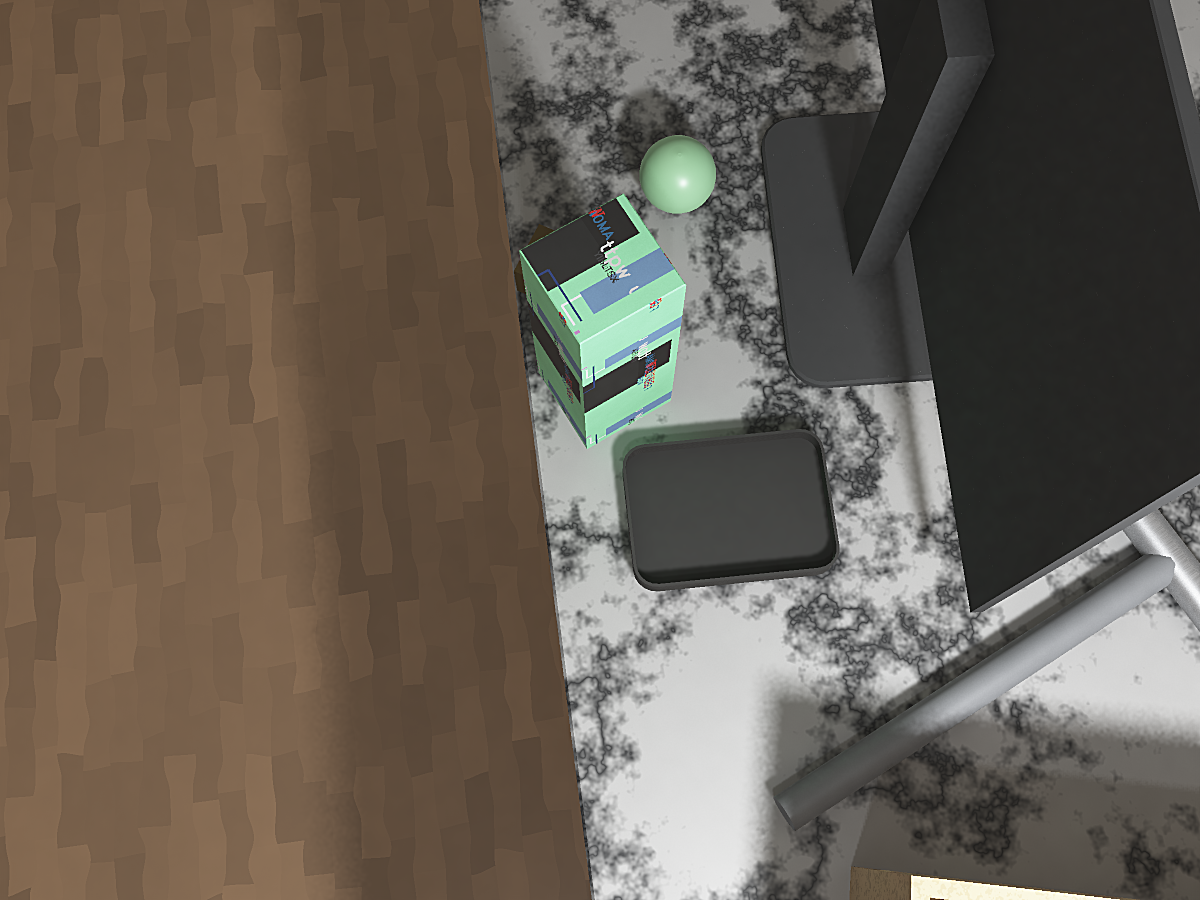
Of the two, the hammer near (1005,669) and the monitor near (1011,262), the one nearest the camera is the monitor.
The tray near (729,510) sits 34.1 inches from the camera.
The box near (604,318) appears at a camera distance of 27.4 inches.
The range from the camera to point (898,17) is 32.9 inches.
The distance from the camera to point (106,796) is 62.4 inches.
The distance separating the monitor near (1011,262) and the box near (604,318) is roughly 8.7 inches.
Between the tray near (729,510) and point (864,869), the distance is 9.9 inches.
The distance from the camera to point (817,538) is 33.9 inches.
